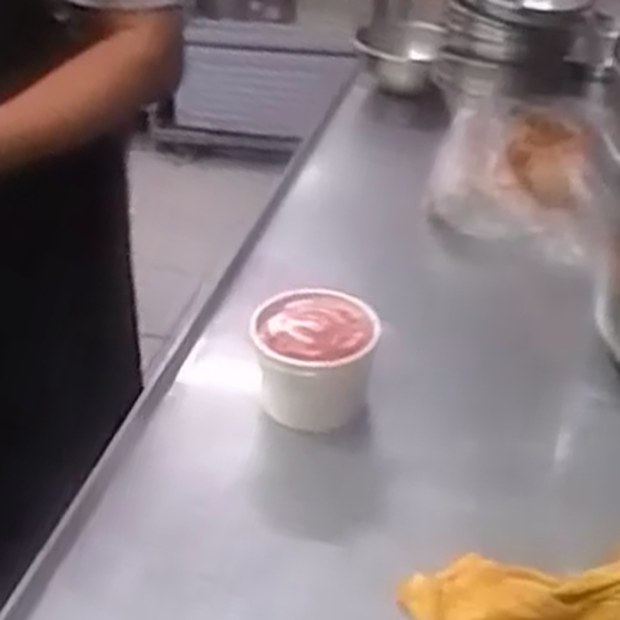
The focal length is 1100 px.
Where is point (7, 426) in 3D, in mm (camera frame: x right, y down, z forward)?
(-413, 159, 1530)

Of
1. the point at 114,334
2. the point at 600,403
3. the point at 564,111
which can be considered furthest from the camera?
the point at 114,334

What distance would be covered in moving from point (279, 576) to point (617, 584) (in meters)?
0.240

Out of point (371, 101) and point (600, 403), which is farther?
point (371, 101)

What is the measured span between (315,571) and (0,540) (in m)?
0.925

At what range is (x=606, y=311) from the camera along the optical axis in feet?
3.261

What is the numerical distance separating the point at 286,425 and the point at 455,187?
452 millimetres

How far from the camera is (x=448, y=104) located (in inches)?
58.20

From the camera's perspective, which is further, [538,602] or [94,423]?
[94,423]

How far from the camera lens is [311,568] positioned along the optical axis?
2.656 feet

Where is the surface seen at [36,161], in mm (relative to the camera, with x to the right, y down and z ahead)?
(-324, -176, 1314)

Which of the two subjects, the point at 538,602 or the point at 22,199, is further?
the point at 22,199

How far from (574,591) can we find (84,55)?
2.688 feet

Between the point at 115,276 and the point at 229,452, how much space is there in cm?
52.9

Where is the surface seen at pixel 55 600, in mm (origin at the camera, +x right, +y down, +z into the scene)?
(-177, 202, 781)

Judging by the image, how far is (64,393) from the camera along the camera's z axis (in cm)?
148.9

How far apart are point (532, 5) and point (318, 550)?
83.5 centimetres

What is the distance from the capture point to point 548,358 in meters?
1.079

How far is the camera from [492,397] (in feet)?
3.574

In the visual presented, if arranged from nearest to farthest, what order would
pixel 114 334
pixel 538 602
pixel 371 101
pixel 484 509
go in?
1. pixel 538 602
2. pixel 484 509
3. pixel 114 334
4. pixel 371 101

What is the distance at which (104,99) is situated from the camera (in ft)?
4.124

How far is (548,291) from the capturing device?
3.852ft

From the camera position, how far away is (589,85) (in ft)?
4.580
